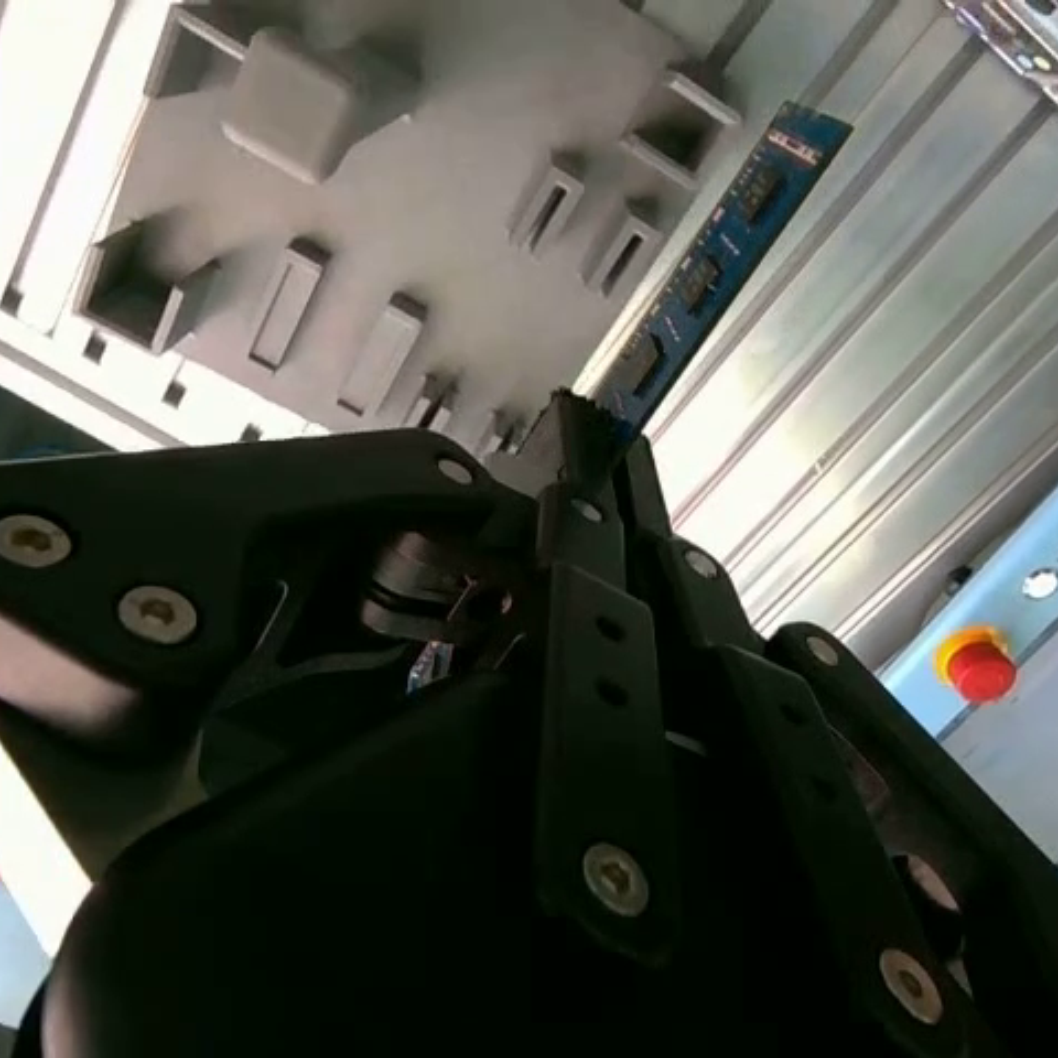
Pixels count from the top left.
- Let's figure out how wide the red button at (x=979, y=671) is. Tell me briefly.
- Around 0.030m, I'd say.
